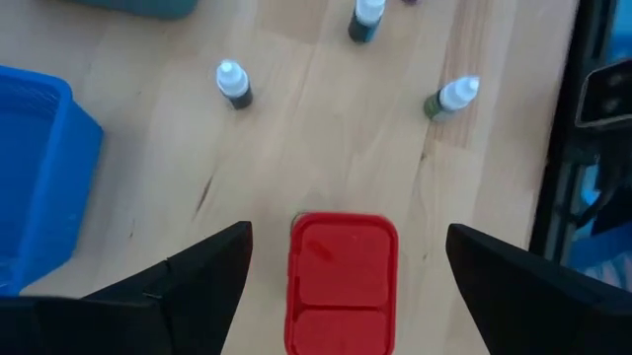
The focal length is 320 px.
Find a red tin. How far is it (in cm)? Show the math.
Position in the image: (340, 281)
Edges: (289, 282), (396, 286)
Size in the image = √((396 − 289)² + (286 − 282)²) = 107 px
Actual size ≈ 4.7 cm
Distance from the camera = focal length × actual size ÷ size in the image = 320 × 4.7 ÷ 107 = 14.1 cm
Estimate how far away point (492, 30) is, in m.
0.242
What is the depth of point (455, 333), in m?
0.220
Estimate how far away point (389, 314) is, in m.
0.137
